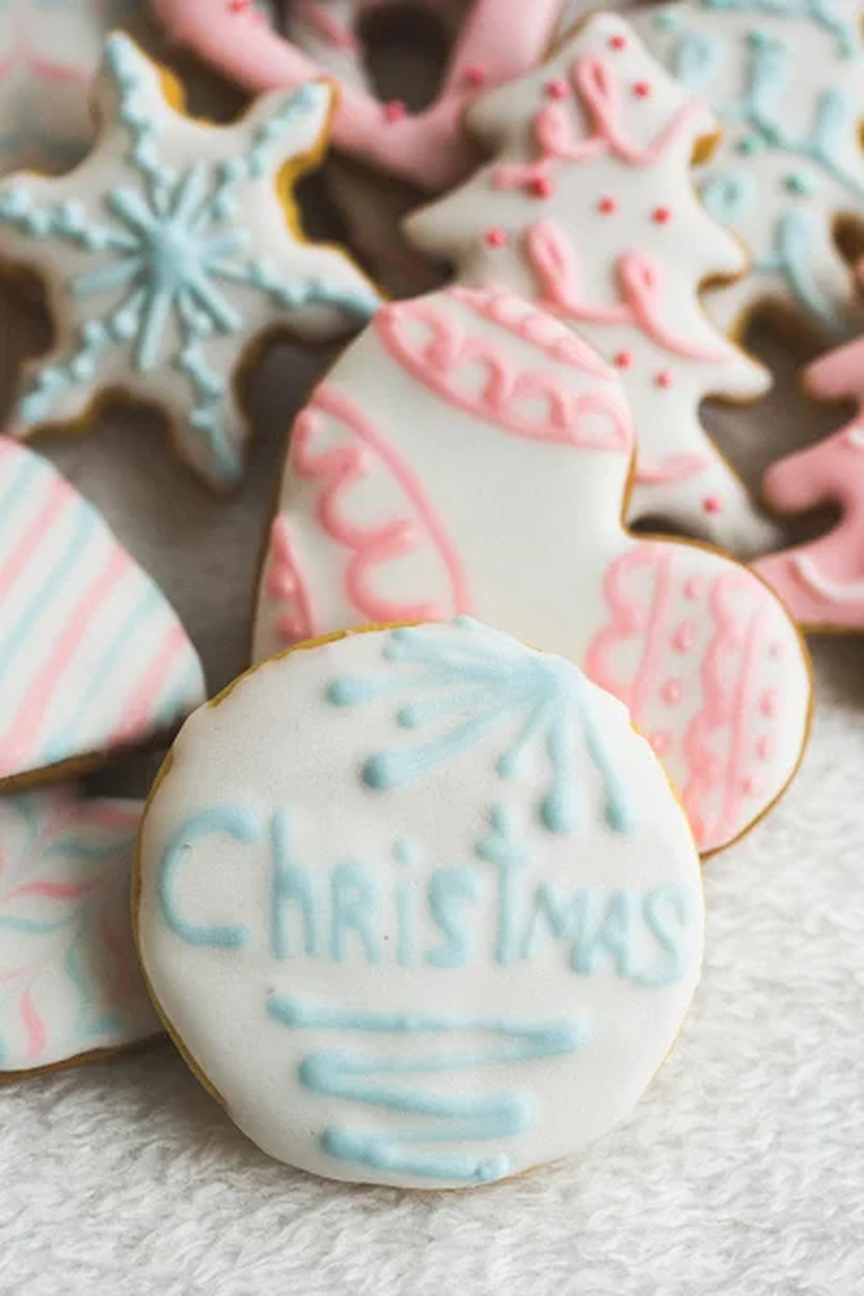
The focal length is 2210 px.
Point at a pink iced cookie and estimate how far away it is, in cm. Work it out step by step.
Position in the image: (528, 538)
Edges: (325, 383), (800, 754)
Size in pixels = √((800 - 325)² + (754 - 383)²) = 603 px
True size ≈ 7.9 cm
Distance from the camera = focal length × true size / size in pixels = 2210 × 7.9 / 603 = 29.0 cm
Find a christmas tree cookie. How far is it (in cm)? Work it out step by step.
Position in the image: (614, 253)
Edges: (541, 68), (731, 547)
Size in pixels = √((731 - 541)² + (547 - 68)²) = 515 px
True size ≈ 7.3 cm
Distance from the camera = focal length × true size / size in pixels = 2210 × 7.3 / 515 = 31.3 cm
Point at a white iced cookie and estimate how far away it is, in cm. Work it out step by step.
Position in the image: (417, 906)
Edges: (223, 698), (621, 1117)
Size in pixels = √((621 - 223)² + (1117 - 698)²) = 578 px
True size ≈ 6.8 cm
Distance from the camera = focal length × true size / size in pixels = 2210 × 6.8 / 578 = 26.0 cm
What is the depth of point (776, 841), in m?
0.301
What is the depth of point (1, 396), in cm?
32.5
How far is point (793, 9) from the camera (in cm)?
33.4
